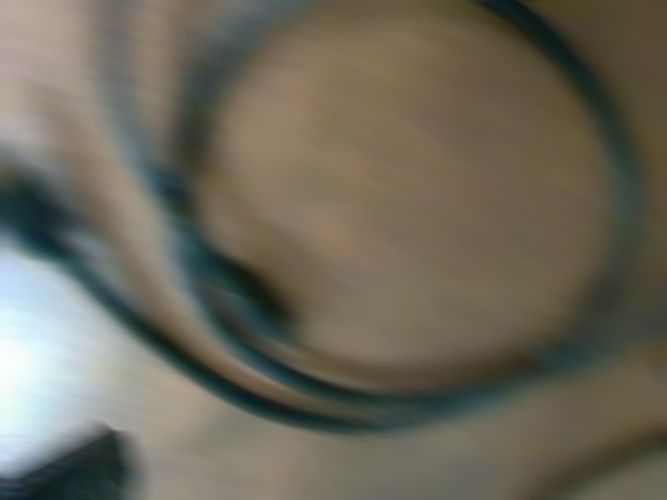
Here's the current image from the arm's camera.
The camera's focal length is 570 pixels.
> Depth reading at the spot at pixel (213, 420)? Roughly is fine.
19 centimetres.
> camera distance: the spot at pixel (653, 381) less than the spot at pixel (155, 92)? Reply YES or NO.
NO.
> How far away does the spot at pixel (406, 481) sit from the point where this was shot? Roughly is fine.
20 centimetres.
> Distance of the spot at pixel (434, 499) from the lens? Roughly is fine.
21 centimetres.
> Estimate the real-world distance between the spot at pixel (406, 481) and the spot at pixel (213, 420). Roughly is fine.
7 centimetres.
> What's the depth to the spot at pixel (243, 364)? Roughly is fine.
18 centimetres.
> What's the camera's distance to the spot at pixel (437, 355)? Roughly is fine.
18 centimetres.
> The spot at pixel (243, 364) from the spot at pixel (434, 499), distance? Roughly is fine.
9 centimetres.
